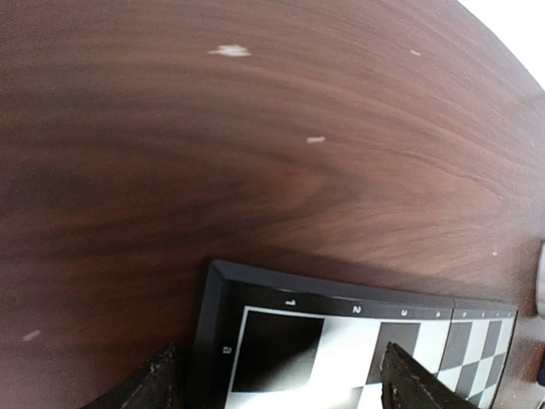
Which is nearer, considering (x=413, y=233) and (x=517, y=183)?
(x=413, y=233)

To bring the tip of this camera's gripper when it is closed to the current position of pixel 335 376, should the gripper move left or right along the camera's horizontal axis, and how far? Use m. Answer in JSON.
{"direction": "right", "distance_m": 0.023}

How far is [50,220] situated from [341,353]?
0.126 metres

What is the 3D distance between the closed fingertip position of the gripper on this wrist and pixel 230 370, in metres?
0.020

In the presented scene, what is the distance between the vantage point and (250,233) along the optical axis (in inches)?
4.31

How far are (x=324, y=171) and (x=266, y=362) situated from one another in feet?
0.274

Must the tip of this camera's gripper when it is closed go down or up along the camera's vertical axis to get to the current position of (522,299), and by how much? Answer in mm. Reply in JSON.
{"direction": "down", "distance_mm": 47}

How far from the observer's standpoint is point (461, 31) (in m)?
0.214

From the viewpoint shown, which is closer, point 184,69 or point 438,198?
point 184,69

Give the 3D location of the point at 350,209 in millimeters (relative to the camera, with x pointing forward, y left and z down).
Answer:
(131, -33, -2)

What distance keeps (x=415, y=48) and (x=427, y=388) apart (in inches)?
8.10

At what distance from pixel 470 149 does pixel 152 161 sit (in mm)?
218

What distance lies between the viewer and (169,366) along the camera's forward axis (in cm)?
8.1

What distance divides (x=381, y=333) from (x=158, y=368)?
0.327ft

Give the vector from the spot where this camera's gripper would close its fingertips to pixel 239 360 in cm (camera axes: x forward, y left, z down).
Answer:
(0.3, 1.6, 0.1)

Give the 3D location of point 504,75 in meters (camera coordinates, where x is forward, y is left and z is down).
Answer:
(0.258, -0.285, -0.174)

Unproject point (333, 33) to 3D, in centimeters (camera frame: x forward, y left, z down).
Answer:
(13.5, -2.9, -9.8)

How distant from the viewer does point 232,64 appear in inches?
4.32

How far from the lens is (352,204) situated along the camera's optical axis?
0.131 m

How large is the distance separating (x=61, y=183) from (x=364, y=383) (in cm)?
15.2

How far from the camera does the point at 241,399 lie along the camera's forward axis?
0.308ft

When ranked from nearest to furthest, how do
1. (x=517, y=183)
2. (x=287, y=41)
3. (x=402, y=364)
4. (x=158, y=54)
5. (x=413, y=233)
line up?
1. (x=402, y=364)
2. (x=158, y=54)
3. (x=287, y=41)
4. (x=413, y=233)
5. (x=517, y=183)

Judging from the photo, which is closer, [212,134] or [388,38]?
[212,134]

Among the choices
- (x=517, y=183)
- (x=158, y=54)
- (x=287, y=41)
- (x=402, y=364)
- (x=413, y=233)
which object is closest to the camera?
(x=402, y=364)

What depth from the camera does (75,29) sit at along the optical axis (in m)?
0.081

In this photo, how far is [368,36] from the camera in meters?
0.147

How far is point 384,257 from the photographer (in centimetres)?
13.9
